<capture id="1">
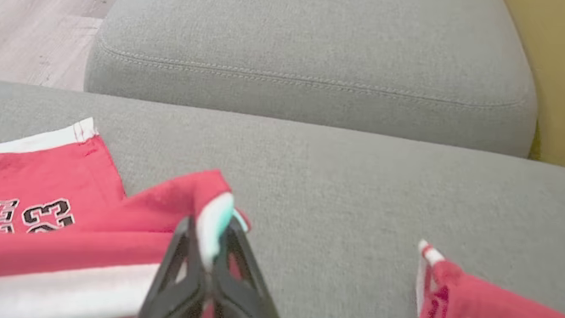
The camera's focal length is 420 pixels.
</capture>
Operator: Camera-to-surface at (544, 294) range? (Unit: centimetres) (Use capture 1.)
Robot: 28.9 cm
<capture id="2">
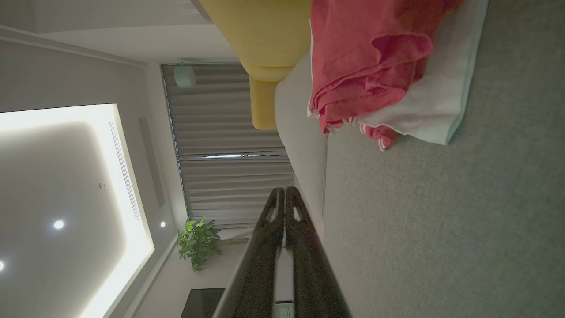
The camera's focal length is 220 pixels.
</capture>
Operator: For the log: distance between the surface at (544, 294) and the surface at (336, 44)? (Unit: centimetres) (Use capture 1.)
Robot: 32.9 cm
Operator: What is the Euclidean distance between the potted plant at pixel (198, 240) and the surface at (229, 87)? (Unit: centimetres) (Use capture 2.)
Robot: 237.4 cm
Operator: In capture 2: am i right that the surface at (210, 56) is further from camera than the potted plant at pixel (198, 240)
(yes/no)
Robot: No
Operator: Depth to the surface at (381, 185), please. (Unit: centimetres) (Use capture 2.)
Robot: 20.4 cm
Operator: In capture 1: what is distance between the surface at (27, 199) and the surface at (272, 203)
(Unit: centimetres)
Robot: 17.5 cm
